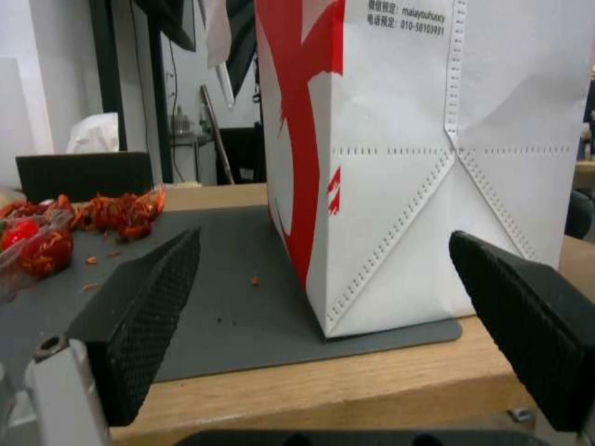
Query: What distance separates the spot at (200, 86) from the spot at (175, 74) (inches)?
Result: 8.9 inches
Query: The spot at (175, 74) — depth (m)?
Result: 2.456 metres
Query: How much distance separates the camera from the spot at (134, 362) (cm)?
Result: 7.7 centimetres
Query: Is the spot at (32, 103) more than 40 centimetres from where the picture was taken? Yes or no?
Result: Yes
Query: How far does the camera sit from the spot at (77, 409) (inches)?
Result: 2.3 inches
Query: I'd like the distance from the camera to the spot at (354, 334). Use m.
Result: 0.217 metres
